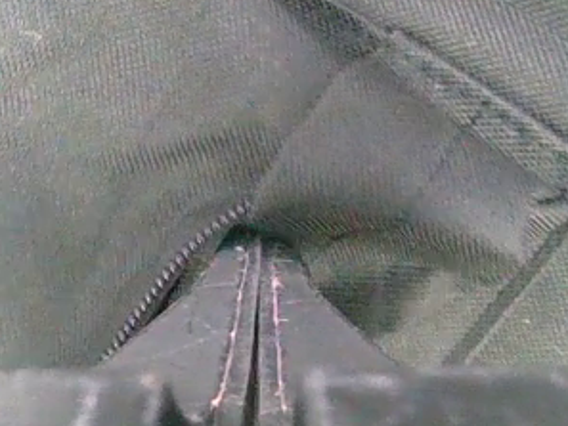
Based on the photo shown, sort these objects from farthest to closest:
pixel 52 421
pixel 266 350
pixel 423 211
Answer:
1. pixel 423 211
2. pixel 266 350
3. pixel 52 421

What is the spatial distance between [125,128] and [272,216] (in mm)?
34

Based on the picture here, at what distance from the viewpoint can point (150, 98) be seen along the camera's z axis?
0.142 m

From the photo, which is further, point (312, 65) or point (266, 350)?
point (312, 65)

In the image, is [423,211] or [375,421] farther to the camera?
[423,211]

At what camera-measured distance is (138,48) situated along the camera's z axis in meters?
0.140

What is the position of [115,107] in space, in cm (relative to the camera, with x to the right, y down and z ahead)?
(-3.2, -2.0, 14.2)

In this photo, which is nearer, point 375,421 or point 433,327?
point 375,421

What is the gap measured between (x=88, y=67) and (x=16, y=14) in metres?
0.017

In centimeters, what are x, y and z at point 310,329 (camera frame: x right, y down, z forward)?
(0.3, 1.5, 9.7)

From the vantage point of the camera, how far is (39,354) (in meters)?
0.152

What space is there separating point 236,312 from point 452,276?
0.055m

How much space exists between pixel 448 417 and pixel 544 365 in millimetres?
123

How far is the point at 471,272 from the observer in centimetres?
14.1

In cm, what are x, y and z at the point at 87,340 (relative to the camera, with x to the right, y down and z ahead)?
(-4.0, 2.6, 15.2)

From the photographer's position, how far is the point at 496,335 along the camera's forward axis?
147 mm

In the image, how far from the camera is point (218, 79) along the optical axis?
14.1cm

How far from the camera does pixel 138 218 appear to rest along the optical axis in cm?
14.7

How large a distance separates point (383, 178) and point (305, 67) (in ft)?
0.090

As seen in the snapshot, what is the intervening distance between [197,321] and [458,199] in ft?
0.187

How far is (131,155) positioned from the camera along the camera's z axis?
0.144 m

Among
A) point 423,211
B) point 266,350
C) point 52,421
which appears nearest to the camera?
point 52,421

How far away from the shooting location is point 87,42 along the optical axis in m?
0.139
